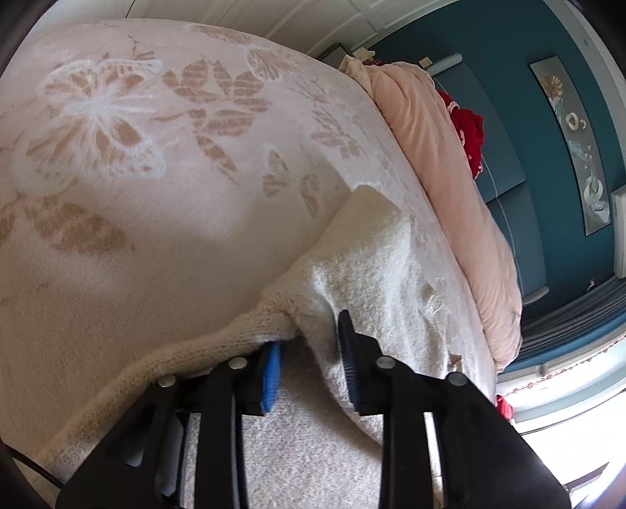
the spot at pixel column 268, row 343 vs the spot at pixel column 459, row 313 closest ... the spot at pixel column 268, row 343
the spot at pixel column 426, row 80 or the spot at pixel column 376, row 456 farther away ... the spot at pixel column 426, row 80
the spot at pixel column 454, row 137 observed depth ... 639 millimetres
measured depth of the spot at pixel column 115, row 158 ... 82 millimetres
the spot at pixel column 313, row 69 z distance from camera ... 330 millimetres
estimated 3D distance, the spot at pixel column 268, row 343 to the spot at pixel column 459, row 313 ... 600 millimetres
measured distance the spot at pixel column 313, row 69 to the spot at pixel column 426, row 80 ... 813 millimetres
